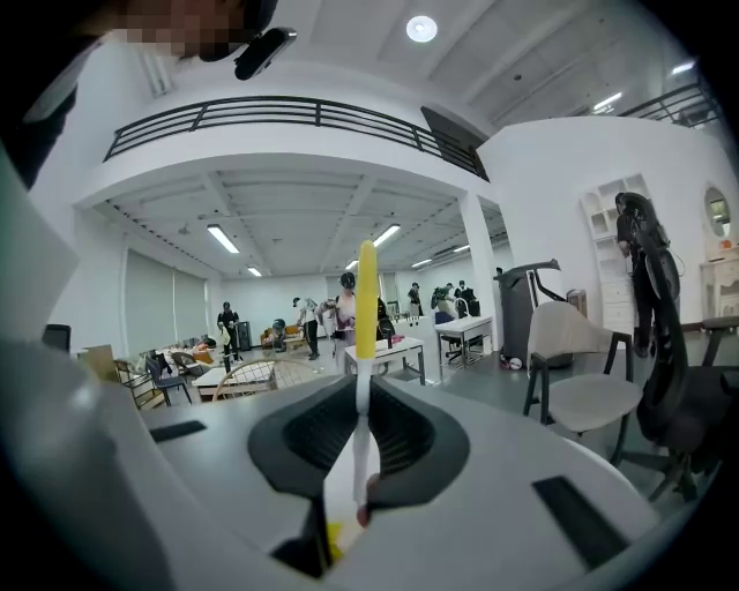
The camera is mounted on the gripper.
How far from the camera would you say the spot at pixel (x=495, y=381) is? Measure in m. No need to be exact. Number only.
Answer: 1.4
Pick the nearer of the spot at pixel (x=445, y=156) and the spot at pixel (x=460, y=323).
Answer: spot at pixel (x=460, y=323)
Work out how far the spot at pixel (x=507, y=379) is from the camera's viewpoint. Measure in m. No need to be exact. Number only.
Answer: 1.3
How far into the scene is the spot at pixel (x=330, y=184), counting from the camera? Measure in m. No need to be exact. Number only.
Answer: 2.2
